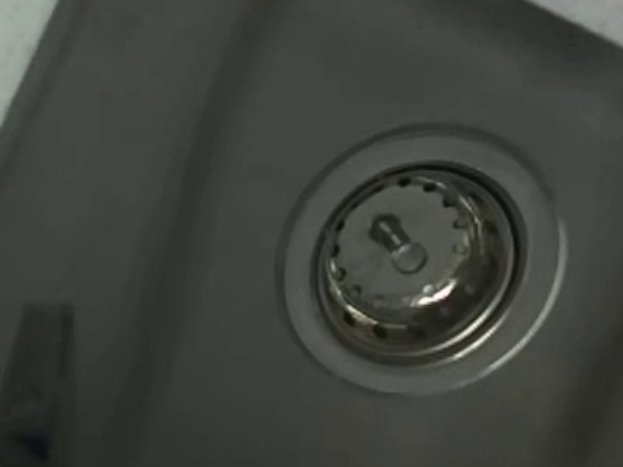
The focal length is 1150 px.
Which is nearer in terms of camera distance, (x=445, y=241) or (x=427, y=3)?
(x=427, y=3)

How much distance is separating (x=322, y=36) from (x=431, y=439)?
9.29 inches

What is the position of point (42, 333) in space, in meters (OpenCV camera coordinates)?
(-0.034, 0.013, 0.142)

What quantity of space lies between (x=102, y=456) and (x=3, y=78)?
0.253m

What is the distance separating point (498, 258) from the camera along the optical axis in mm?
489

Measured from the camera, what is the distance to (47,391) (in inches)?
5.04

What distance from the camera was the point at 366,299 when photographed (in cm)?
48.8

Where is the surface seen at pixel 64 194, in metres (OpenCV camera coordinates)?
(-0.062, -0.010, 0.283)

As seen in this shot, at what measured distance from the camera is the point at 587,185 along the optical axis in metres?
0.481

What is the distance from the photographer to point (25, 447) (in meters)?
0.117

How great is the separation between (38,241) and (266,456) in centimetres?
22.9

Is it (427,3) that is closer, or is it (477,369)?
(427,3)

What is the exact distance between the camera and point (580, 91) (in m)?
0.425

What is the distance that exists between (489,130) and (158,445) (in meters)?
0.184

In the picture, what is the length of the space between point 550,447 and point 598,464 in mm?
23

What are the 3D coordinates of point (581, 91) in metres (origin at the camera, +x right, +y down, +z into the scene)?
(0.095, -0.051, 0.425)

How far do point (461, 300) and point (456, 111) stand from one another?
0.103m

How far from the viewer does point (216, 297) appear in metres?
0.460

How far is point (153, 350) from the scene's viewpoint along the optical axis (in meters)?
0.460

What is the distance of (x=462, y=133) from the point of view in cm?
44.2
